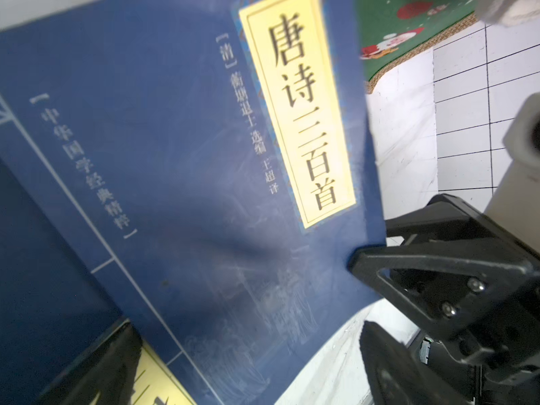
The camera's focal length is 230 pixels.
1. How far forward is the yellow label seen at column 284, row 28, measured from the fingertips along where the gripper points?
35 mm
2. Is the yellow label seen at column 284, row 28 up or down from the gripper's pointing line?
up
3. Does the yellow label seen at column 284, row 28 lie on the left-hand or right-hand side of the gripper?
right
